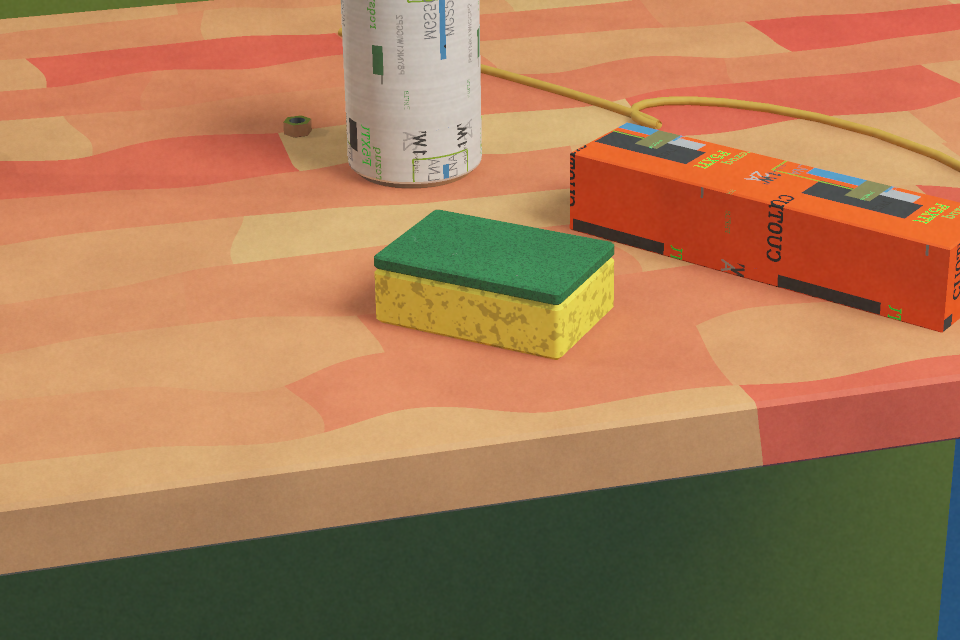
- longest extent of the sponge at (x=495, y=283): 10.3 centimetres
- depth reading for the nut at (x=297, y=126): 109.5 centimetres
